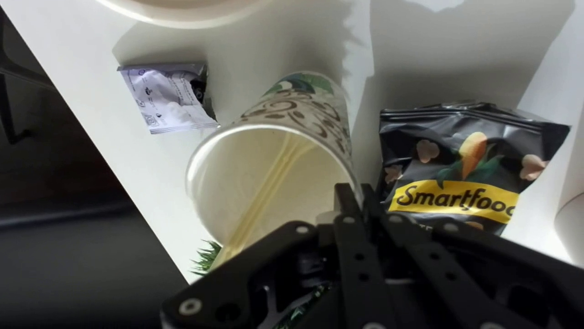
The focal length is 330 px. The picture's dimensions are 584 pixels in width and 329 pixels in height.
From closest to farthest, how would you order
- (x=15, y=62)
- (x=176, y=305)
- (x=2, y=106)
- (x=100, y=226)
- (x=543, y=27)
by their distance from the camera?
(x=176, y=305), (x=543, y=27), (x=100, y=226), (x=15, y=62), (x=2, y=106)

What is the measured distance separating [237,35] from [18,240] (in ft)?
2.543

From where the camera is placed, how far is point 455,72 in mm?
229

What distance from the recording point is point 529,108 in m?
0.235

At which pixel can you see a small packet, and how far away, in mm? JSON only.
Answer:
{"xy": [169, 98], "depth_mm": 263}

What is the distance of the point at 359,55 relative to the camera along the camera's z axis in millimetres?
233

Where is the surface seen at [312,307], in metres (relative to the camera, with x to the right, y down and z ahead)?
(0.005, 0.037, 0.088)

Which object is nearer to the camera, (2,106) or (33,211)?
(33,211)

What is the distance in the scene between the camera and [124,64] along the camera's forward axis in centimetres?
26.3

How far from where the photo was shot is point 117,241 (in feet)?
2.215

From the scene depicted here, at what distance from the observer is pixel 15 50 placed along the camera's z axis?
104.6cm

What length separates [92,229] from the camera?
0.666 meters

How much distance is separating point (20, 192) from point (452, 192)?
1767mm

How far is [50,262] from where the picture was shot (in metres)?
0.748

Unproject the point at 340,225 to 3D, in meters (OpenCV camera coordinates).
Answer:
(0.017, 0.022, 0.124)

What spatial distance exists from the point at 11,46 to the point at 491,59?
1.332 m

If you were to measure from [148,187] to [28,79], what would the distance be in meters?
1.008

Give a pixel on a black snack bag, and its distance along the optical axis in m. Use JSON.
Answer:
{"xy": [451, 183], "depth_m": 0.244}

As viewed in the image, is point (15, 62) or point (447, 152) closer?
point (447, 152)
